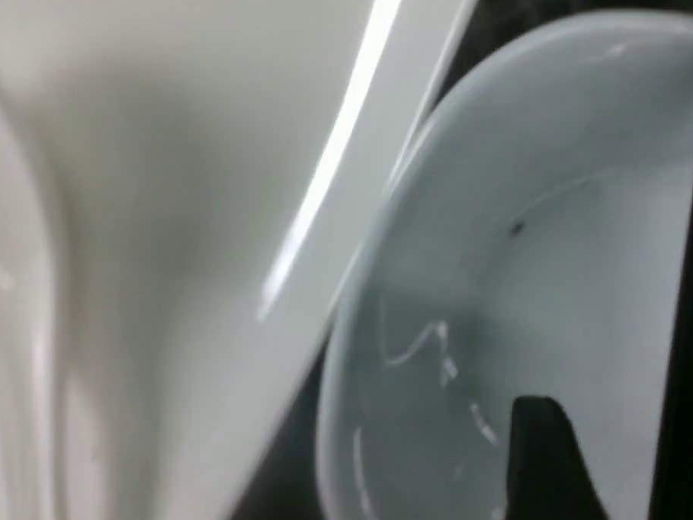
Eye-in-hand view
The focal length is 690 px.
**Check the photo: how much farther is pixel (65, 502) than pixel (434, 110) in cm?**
4.4

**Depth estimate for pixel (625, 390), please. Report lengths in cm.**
17.1

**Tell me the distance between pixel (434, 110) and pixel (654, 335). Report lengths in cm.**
7.9

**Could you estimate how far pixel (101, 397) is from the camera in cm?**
18.6

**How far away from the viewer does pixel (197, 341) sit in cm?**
17.9

